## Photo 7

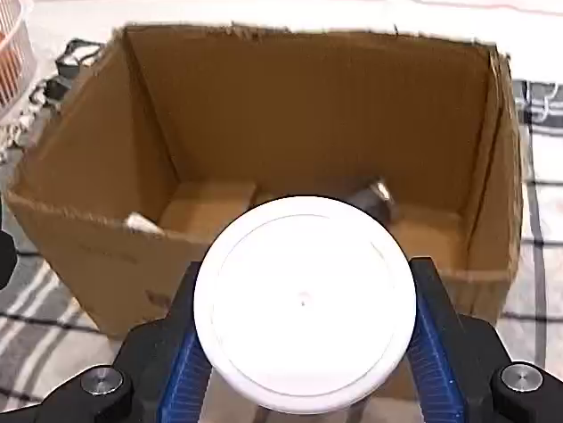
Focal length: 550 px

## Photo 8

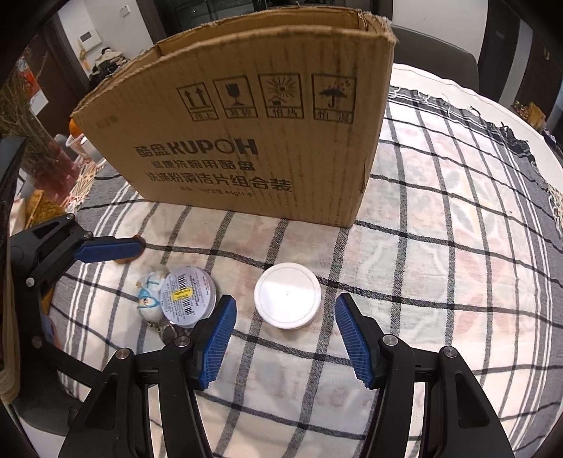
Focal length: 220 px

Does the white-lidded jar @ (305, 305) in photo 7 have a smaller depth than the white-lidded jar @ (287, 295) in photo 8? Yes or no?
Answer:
yes
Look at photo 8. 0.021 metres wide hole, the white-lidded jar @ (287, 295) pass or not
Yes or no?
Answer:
no
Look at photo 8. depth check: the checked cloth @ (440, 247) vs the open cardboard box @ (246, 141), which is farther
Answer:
the checked cloth
